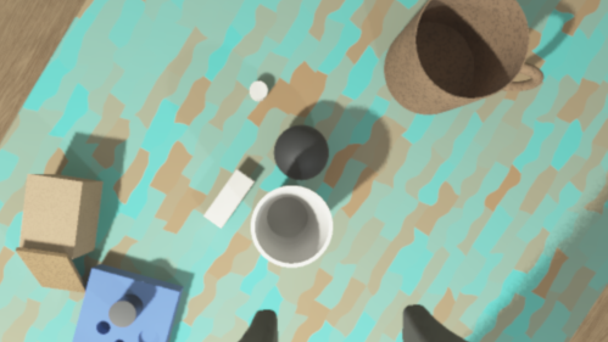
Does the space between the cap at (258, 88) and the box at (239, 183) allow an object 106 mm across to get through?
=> nope
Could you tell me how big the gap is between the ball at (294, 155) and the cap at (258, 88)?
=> roughly 42 mm
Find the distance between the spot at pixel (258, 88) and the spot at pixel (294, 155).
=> roughly 88 mm
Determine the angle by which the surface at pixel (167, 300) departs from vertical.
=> roughly 90 deg
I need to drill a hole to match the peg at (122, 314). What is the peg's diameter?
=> roughly 27 mm
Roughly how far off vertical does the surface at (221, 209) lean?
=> roughly 90 deg
